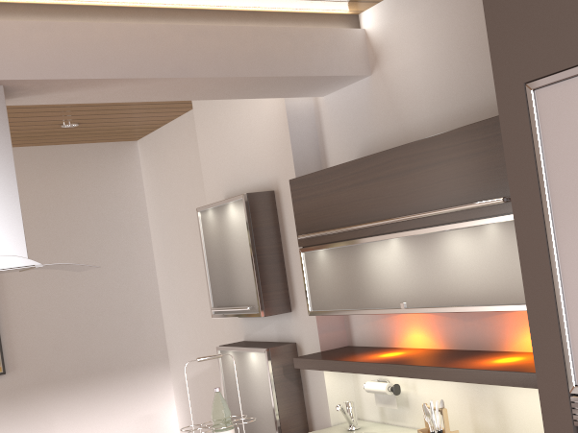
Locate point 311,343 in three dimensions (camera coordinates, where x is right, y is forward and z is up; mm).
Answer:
(105, 4013, -600)

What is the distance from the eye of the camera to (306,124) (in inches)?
159

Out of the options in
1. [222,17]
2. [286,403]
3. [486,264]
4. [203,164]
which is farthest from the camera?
[203,164]

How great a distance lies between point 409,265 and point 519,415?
2.25ft

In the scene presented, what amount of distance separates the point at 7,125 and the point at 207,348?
281 cm

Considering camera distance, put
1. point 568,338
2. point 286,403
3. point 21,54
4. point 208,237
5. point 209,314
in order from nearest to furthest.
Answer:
point 568,338 → point 21,54 → point 286,403 → point 208,237 → point 209,314

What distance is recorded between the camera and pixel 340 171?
334 centimetres

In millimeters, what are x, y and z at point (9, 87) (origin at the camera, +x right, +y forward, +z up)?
(-963, 3033, 443)

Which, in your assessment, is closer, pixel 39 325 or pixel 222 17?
pixel 222 17

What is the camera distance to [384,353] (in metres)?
3.52

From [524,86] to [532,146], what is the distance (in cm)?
15

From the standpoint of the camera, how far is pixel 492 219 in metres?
2.61

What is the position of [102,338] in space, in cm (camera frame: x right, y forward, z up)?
(-128, 593, -84)

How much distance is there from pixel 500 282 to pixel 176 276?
3.53m

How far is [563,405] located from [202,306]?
12.1 feet

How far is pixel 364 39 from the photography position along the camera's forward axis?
3640mm

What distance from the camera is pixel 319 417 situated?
4.01 metres

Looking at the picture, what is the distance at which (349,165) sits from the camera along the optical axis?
3.28m

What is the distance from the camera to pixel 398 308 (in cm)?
309

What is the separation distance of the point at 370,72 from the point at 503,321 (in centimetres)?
123

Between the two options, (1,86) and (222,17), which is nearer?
(1,86)

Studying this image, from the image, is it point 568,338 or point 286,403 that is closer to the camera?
point 568,338

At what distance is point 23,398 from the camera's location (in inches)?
222
